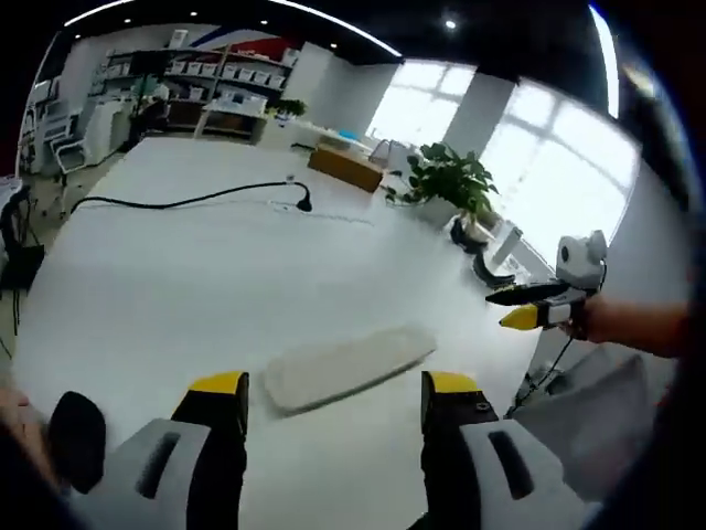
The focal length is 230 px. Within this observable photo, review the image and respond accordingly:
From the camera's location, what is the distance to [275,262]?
361mm

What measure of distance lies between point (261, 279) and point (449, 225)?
0.940m

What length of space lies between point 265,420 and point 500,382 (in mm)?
414

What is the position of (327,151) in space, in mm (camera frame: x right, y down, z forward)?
(-71, -464, 866)

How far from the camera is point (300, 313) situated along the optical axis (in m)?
0.303

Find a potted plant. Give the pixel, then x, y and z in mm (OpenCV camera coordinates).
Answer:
[452, 181], at (454, -356, 861)

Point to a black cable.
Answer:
(189, 200)

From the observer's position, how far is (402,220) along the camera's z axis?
82.5 cm

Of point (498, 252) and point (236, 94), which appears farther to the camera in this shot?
point (236, 94)

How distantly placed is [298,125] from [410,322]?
3222 mm

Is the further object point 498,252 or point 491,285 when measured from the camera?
point 498,252

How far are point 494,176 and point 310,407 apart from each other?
2908 millimetres

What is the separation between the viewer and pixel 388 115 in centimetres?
378.9

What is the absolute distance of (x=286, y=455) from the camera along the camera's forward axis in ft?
0.508

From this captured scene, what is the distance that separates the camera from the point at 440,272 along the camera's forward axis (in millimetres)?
600

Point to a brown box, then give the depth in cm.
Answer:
(343,168), 89.4 cm

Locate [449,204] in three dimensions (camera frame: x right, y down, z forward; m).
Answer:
(0.443, -0.261, 0.894)

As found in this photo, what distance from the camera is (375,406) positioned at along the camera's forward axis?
232 mm

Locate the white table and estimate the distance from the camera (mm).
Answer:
(189, 276), 262 mm

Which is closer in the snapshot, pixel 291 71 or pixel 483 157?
pixel 483 157

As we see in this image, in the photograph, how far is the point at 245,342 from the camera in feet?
0.764
